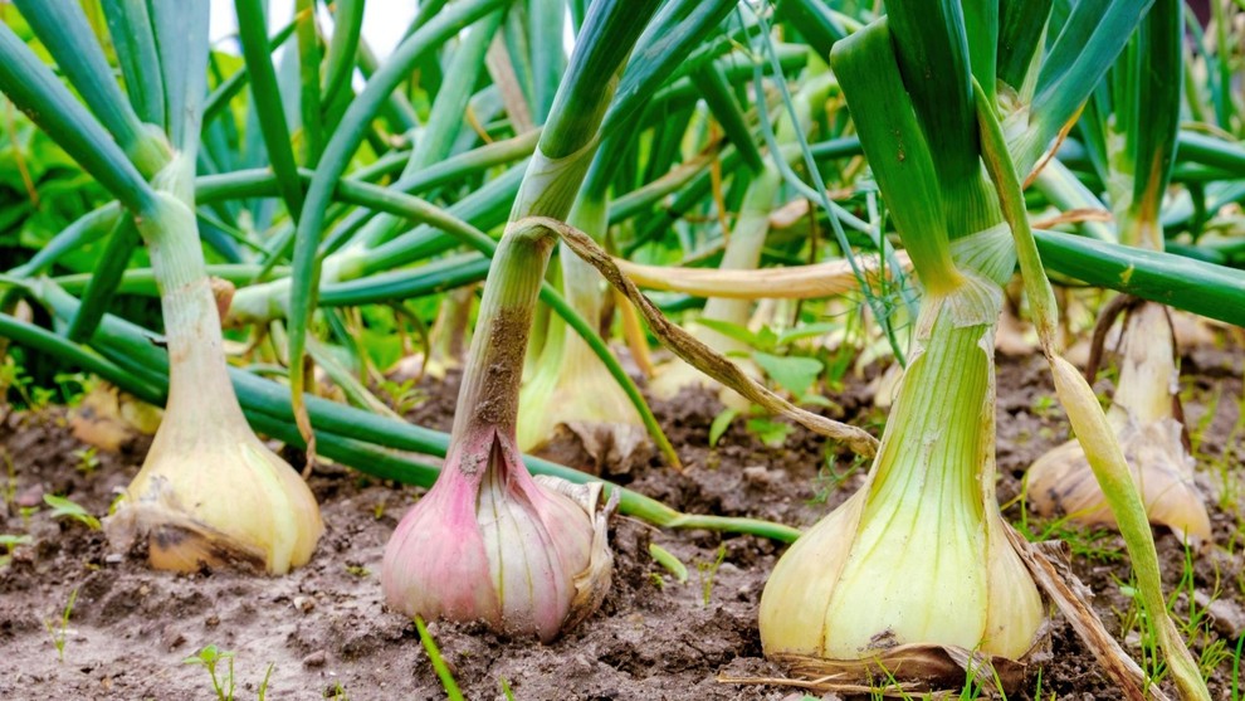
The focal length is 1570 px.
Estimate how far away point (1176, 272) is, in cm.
42.6
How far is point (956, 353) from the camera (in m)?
0.41
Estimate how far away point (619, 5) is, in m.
0.39
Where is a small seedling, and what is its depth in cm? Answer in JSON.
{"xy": [62, 626], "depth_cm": 47.2}
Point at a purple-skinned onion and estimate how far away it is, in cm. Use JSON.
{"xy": [499, 546], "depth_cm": 43.1}
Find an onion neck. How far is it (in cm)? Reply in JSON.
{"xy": [189, 319], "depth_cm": 52.2}
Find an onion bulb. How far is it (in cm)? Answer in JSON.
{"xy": [914, 535], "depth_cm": 40.5}
